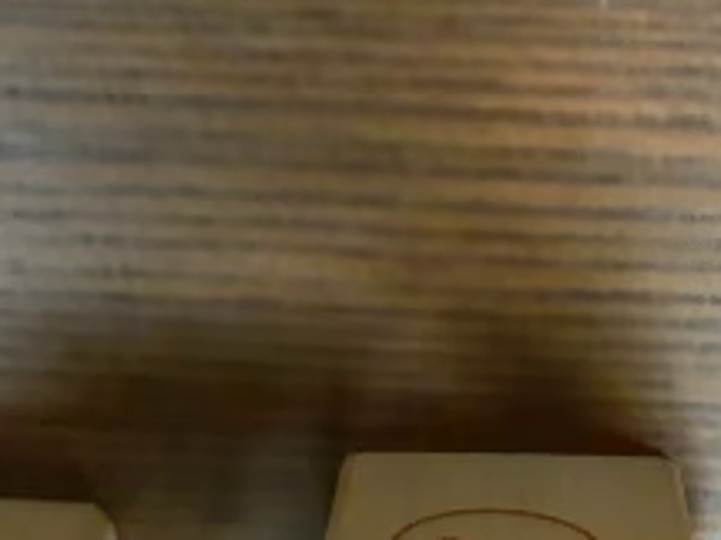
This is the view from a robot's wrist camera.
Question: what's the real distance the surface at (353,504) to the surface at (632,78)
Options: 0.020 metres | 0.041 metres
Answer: 0.041 metres

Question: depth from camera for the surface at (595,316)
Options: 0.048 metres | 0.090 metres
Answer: 0.090 metres

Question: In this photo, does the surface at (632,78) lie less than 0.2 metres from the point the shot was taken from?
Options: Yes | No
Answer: Yes

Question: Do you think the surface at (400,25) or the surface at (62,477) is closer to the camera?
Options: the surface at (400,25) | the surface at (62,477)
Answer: the surface at (400,25)

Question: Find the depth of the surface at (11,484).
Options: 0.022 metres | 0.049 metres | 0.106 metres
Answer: 0.106 metres

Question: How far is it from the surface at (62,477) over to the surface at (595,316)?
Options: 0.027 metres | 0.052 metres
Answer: 0.052 metres

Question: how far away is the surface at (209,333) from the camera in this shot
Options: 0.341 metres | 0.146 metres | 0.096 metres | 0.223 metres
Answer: 0.096 metres

